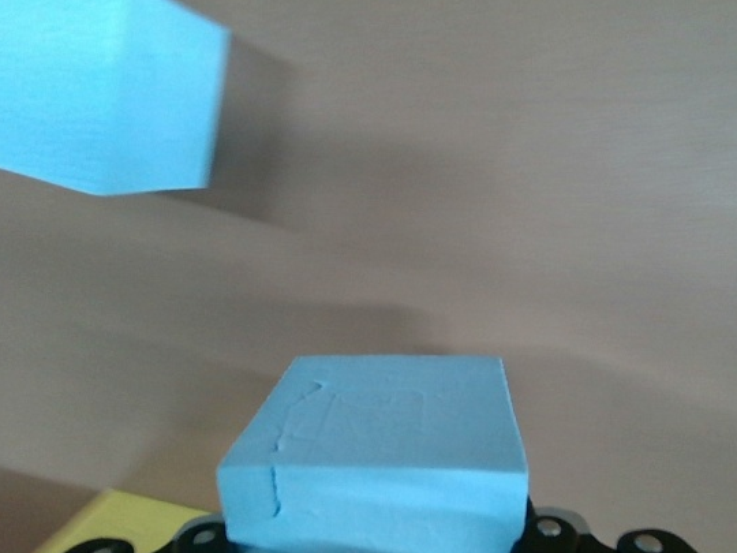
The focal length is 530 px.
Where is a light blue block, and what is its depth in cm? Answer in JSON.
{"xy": [373, 454], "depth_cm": 10.2}
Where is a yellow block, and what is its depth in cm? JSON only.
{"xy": [145, 522], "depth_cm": 22.6}
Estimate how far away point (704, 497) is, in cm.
21.6
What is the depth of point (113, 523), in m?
0.223
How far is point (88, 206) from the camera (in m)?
0.211
